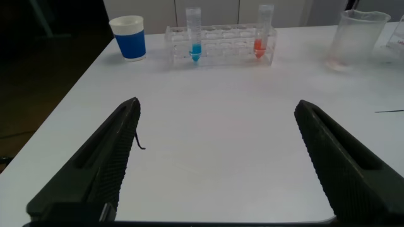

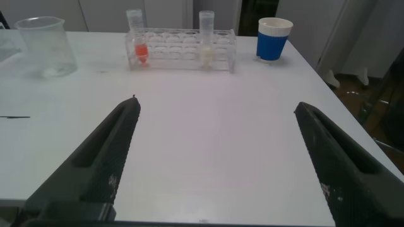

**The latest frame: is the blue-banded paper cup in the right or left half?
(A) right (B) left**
A

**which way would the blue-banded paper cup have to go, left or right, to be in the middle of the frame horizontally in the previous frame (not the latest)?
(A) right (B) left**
A

